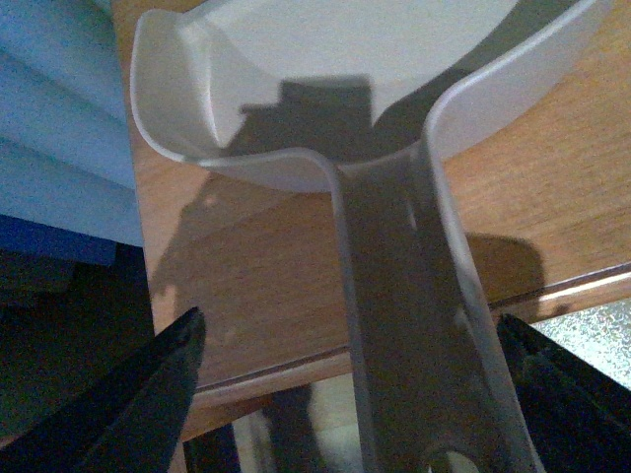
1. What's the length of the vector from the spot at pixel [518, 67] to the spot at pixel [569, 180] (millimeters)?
62
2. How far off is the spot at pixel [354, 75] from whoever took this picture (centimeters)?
18.9
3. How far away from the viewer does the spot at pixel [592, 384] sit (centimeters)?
7.3
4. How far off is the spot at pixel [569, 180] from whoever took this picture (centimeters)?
14.7
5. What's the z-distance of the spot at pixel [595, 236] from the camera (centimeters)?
14.0
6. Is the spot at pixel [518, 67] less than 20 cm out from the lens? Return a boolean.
True
